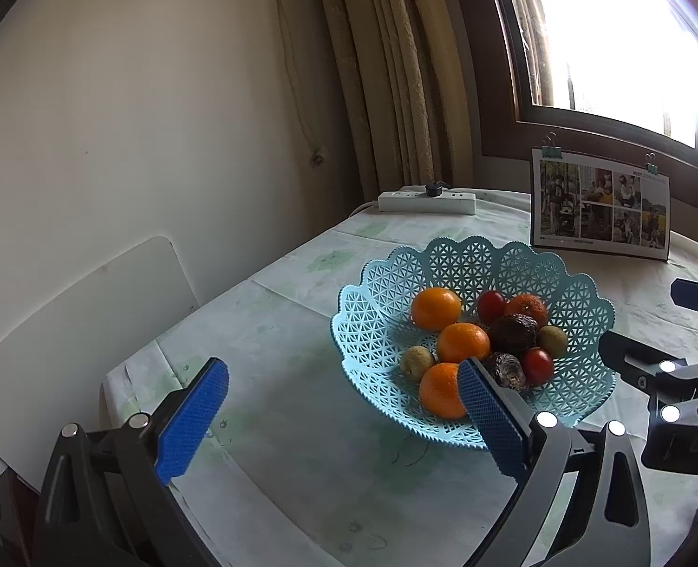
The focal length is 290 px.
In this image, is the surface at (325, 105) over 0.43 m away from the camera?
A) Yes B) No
A
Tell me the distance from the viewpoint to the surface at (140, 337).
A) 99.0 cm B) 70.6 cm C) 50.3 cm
C
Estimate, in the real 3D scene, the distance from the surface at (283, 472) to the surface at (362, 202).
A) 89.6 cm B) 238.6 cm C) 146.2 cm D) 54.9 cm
A
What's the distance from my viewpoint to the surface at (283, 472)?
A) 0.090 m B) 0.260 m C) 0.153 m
C
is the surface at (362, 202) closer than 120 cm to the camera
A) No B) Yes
B
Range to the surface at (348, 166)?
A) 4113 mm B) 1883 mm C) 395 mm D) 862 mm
D
